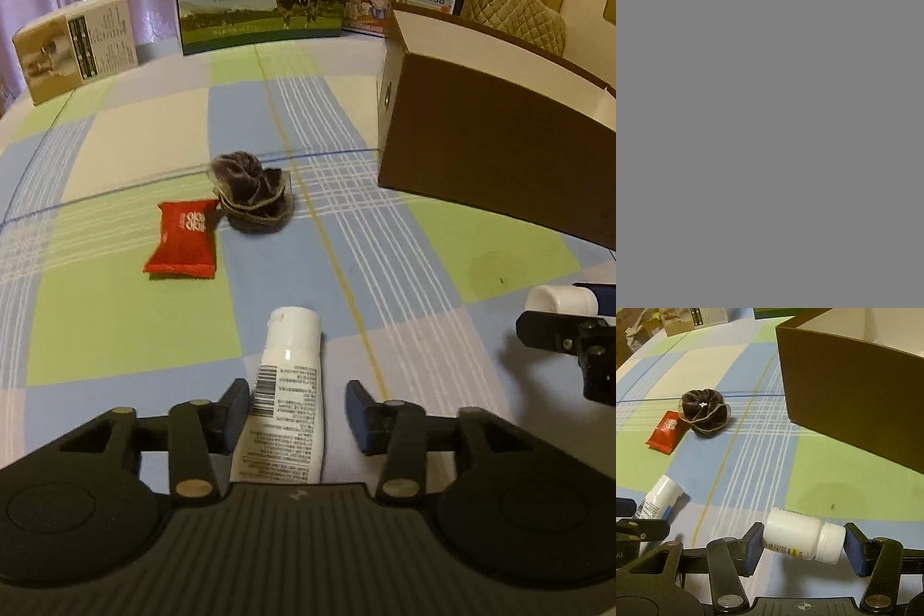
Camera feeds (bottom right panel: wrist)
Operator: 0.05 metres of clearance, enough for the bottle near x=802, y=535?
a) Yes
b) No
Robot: a
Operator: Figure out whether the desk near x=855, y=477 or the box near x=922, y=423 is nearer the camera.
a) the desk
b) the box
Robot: b
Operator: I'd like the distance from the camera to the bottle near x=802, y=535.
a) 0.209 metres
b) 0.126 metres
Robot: b
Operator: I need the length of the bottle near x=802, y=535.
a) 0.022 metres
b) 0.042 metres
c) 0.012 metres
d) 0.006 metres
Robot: b
